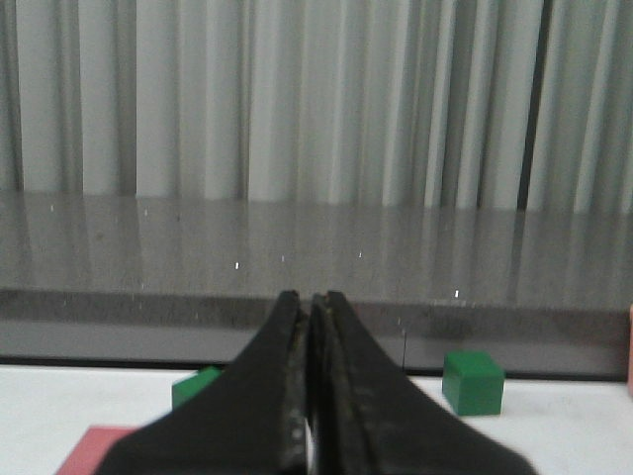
Q: Work out how far the spot at 548,153 is from the camera's viewpoint. Use metres. Number only.
A: 1.180
Q: If I'm looking through this camera, how far away is the spot at 9,408? Use metres. Number only.
A: 0.508
Q: Of the spot at 288,336 and the spot at 126,424, which is a longer way from the camera?
A: spot at 126,424
Q: Camera distance of the spot at 364,418? Use metres. Number only.
A: 0.066
Q: Depth estimate for the spot at 476,32, please. Use metres. Number only.
A: 1.128
